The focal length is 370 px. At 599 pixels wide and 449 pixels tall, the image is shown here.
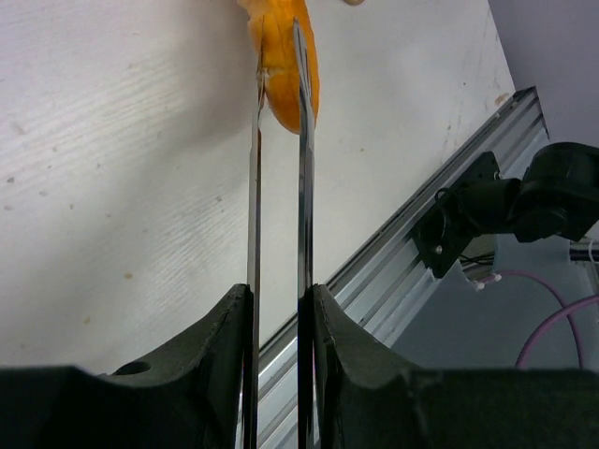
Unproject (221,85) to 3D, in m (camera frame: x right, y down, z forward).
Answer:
(-0.064, -0.107, 0.275)

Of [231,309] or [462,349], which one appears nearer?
[231,309]

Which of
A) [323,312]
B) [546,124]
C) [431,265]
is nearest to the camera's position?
[323,312]

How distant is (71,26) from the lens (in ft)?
0.72

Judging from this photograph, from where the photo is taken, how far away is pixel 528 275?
55.9 centimetres

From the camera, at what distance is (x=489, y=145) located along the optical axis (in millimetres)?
503

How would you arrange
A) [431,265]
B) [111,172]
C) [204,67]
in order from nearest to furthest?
[111,172] → [204,67] → [431,265]

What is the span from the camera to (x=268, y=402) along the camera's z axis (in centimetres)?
28.8

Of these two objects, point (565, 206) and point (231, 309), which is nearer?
point (231, 309)

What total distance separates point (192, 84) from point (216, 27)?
0.05 metres

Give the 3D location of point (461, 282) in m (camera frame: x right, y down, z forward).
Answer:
(0.197, 0.070, 0.457)

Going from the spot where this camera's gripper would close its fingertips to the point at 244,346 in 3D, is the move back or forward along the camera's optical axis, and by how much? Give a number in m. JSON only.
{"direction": "back", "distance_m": 0.037}

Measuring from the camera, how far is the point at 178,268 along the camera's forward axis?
0.830 feet

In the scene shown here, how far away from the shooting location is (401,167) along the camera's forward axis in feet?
1.30

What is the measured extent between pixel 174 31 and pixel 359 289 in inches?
10.31

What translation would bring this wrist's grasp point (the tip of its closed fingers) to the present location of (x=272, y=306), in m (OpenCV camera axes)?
(-0.018, 0.040, 0.148)

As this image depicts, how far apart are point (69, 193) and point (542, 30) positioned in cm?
65.6

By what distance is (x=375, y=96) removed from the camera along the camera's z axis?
14.81 inches

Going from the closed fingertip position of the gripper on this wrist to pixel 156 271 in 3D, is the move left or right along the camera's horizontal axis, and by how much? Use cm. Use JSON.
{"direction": "left", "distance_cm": 9.2}

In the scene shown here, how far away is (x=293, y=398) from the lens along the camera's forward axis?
299 mm

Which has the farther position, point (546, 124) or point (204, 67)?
point (546, 124)

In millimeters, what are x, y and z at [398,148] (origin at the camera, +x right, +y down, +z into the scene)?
(101, -86, 395)

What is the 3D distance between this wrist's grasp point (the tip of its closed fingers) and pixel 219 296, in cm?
13.7

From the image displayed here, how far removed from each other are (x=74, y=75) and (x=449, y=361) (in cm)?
45.9

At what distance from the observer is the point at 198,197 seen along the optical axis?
0.863 feet

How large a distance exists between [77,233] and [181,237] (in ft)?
0.21

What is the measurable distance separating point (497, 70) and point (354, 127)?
32.4 centimetres
